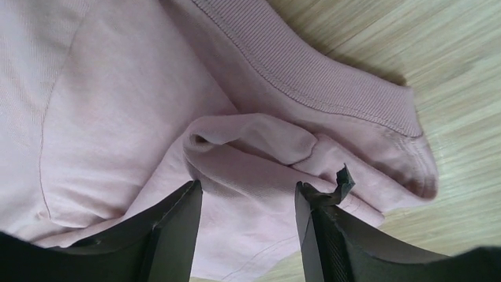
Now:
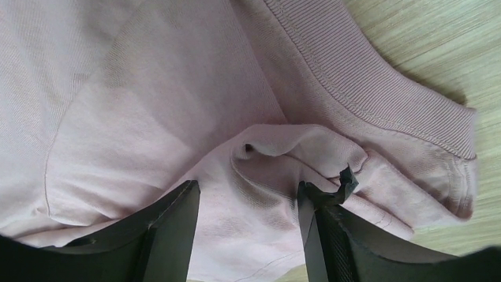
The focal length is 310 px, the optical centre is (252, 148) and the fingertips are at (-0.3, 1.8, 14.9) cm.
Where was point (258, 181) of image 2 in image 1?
[215, 170]
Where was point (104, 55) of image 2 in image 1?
[62, 63]
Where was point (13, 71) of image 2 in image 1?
out of view
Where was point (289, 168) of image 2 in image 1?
[246, 157]
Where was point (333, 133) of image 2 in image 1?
[277, 120]
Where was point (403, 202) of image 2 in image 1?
[364, 185]
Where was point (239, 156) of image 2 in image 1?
[190, 147]
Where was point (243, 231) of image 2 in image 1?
[219, 223]
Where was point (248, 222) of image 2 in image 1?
[222, 212]
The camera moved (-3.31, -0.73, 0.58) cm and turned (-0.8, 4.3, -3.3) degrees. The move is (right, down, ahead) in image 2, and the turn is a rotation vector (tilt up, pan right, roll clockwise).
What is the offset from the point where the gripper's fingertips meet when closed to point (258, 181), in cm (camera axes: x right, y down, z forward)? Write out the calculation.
Same point in image 1: (215, 170)
Lens distortion: small
Corrected for the turn = (215, 170) rotated by (0.8, -4.3, 3.3) degrees = (190, 163)
Parallax in x = 190 - 258 = -68 px
Pixels from centre = 190 - 252 = -62 px
Depth = (focal length * move right - pixels from centre * move ahead) / parallax = (310 * (-3.31) - (-62) * 0.58) / (-68) = (-1026.1 - (-35.96)) / (-68) = -990.14 / (-68) = 14.6 cm
Right of the camera = (x - centre x) * depth / focal length = (258 - 252) * 14.6 / 310 = 0.3 cm
Down from the camera = (y - centre y) * depth / focal length = (181 - 148) * 14.6 / 310 = 1.6 cm
Offset = (right, down, depth) - fingertips = (0.3, 1.6, 14.6) - (-0.3, 1.8, 14.9) = (0.6, -0.2, -0.3) cm
Between the fingers? yes
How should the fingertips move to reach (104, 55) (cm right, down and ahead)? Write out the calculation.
Same point in image 1: (62, 63)
Lens distortion: small
Corrected for the turn = (62, 63) rotated by (0.8, -4.3, 3.3) degrees = (33, 42)
Parallax in x = 33 - 104 = -71 px
Pixels from centre = 33 - 252 = -219 px
Depth = (focal length * move right - pixels from centre * move ahead) / parallax = (310 * (-3.31) - (-219) * 0.58) / (-71) = (-1026.1 - (-127.02)) / (-71) = -899.08 / (-71) = 12.7 cm
Right of the camera = (x - centre x) * depth / focal length = (104 - 252) * 12.7 / 310 = -6.1 cm
Down from the camera = (y - centre y) * depth / focal length = (55 - 148) * 12.7 / 310 = -3.8 cm
Offset = (right, down, depth) - fingertips = (-6.1, -3.8, 12.7) - (-0.3, 1.8, 14.9) = (-5.8, -5.6, -2.2) cm
Between the fingers? no
